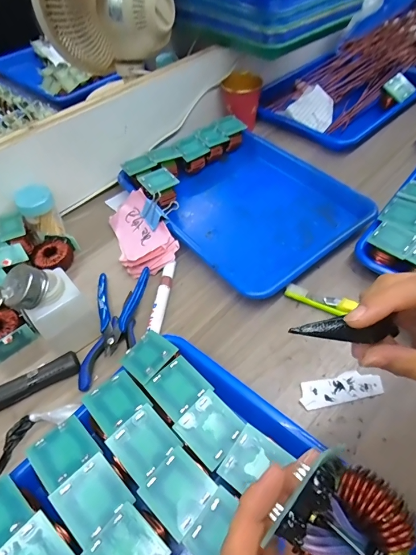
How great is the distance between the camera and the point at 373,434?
32.7cm

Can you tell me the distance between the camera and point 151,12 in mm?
529

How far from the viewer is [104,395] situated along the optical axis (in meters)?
0.31

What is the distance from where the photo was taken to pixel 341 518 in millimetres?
134

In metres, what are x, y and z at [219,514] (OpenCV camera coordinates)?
(0.008, 0.170, 0.250)

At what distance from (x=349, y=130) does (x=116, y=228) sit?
493 mm

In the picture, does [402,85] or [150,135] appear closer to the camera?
[150,135]

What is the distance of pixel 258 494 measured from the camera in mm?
143

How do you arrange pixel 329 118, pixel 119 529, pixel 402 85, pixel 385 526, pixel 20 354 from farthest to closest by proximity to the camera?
pixel 402 85 > pixel 329 118 > pixel 20 354 > pixel 119 529 > pixel 385 526

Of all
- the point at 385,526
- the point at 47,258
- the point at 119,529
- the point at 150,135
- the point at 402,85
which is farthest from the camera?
the point at 402,85

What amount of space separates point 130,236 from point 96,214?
0.381ft

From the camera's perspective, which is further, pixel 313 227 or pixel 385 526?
pixel 313 227

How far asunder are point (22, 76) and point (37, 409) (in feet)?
2.76

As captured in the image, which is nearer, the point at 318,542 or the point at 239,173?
the point at 318,542

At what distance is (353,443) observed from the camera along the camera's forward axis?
0.32 metres

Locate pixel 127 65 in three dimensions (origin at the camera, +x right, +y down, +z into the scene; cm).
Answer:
(-13.9, -36.8, 60.7)

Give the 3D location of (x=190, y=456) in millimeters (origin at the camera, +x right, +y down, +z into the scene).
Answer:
(-14, 142, 278)

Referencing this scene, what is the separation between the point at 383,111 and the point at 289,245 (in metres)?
0.50

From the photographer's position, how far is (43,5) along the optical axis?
0.54 metres

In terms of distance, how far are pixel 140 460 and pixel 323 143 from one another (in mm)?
591

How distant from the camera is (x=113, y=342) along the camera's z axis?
376mm

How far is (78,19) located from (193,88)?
0.665 feet

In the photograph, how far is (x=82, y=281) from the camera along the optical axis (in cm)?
46.1
